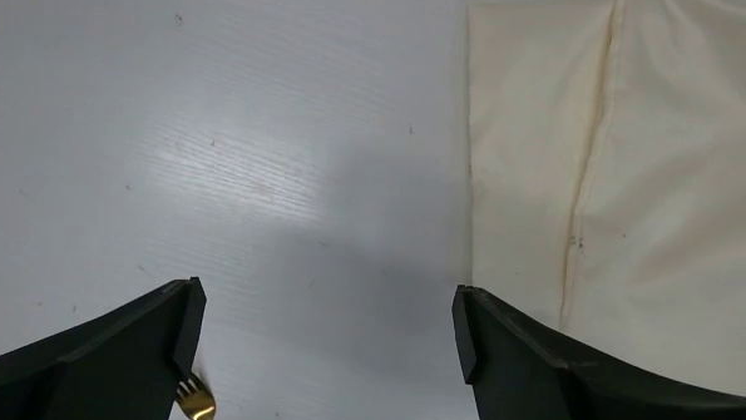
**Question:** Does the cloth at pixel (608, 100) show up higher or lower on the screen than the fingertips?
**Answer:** Higher

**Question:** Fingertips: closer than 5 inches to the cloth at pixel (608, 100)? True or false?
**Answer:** False

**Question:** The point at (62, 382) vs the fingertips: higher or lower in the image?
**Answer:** Lower

